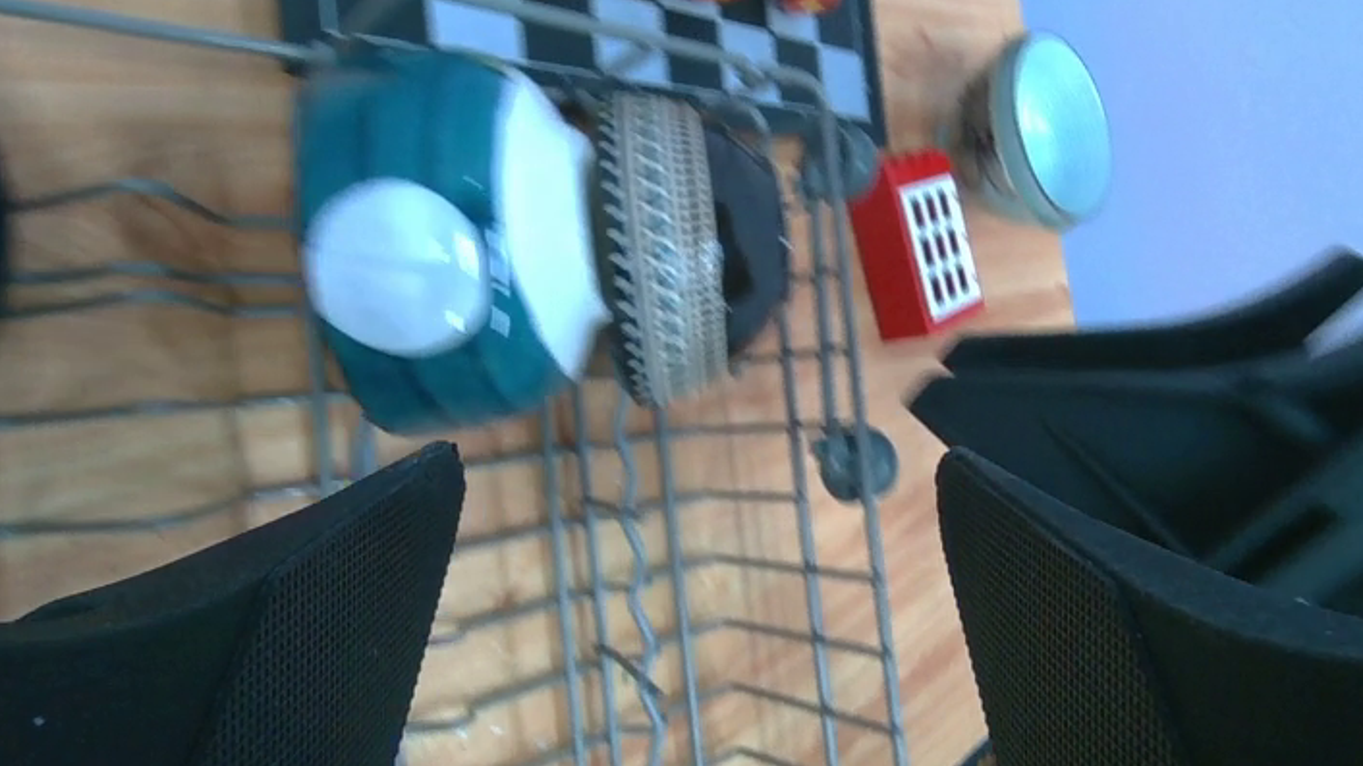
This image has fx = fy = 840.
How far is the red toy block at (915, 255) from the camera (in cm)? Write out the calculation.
Actual size: about 10.0 cm
Edge pixels: (891, 154), (934, 332)
Apparent size = sqrt((934 - 891)^2 + (332 - 154)^2) = 183 px
Distance = focal length * actual size / apparent size = 840 * 10.0 / 183 = 45.9 cm
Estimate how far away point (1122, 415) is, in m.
0.208
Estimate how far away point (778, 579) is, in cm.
40.9
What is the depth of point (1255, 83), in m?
0.574
